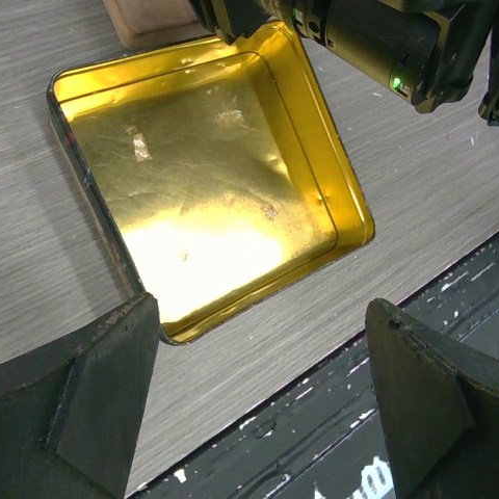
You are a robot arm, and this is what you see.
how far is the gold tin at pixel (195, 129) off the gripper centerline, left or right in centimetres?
About 5.0 centimeters left.

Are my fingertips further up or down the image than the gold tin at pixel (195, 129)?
The fingertips are further down in the image.

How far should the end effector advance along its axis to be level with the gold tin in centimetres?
About 19.5 centimeters along the axis.

